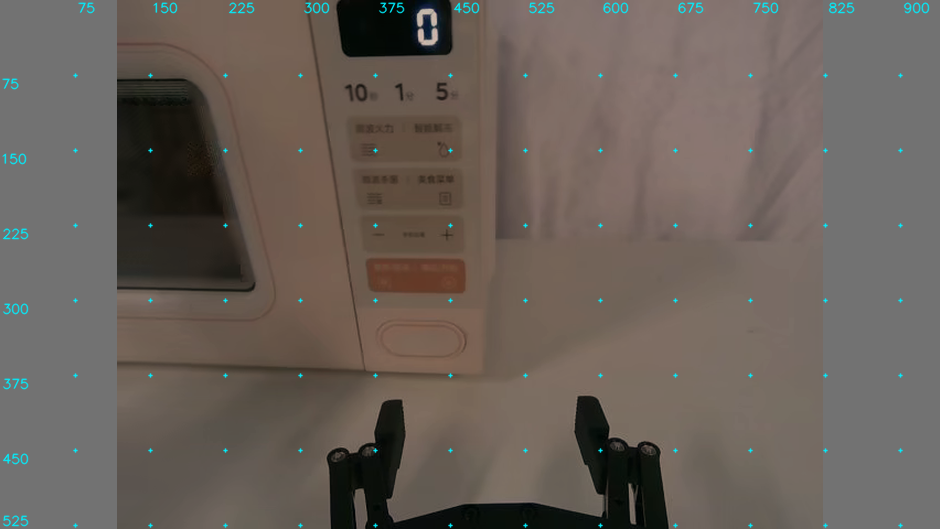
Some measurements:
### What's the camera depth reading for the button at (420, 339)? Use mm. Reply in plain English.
The depth is 277 millimeters.

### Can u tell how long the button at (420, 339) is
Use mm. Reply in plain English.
Around 58 millimeters long.

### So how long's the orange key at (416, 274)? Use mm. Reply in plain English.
I make the orange key at (416, 274) about 58 millimeters.

